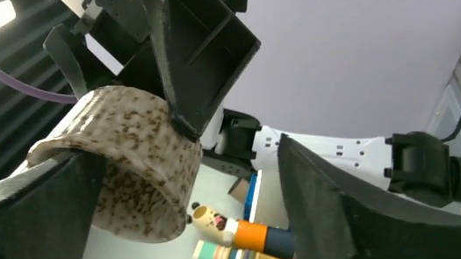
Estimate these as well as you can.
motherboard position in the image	can't see any motherboard
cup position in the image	125,163
